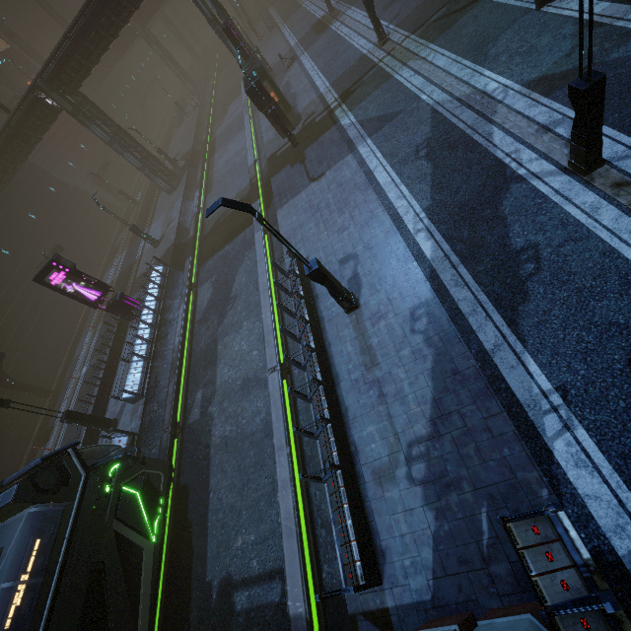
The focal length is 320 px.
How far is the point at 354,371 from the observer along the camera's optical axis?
9891 millimetres

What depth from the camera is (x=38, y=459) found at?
946 cm

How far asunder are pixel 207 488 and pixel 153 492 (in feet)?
6.44

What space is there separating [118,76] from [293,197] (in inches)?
2823

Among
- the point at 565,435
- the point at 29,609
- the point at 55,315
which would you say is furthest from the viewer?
the point at 55,315

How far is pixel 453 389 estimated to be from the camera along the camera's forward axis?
26.1 ft

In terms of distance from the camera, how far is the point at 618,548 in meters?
5.27

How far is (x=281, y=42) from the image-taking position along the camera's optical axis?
117ft

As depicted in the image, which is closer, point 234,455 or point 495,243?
point 495,243

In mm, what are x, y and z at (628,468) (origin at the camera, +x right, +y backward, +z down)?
(5577, -5621, 2732)

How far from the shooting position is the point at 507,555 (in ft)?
19.7

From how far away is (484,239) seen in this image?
30.8 ft

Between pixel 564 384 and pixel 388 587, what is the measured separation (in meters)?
5.77

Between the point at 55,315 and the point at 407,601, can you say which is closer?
the point at 407,601

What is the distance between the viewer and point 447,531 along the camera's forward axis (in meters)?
6.70

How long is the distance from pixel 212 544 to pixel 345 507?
691 cm

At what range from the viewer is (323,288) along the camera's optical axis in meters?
12.5

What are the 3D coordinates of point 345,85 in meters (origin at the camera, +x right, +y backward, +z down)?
(1.93, -20.27, -14.79)

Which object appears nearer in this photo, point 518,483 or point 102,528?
point 518,483

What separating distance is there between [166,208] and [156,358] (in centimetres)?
1953

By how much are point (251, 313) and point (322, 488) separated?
31.2ft

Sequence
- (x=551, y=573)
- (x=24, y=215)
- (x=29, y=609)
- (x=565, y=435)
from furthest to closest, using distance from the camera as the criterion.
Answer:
(x=24, y=215)
(x=29, y=609)
(x=565, y=435)
(x=551, y=573)

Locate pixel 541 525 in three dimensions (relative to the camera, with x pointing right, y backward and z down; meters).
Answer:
(4.04, -5.63, 3.74)
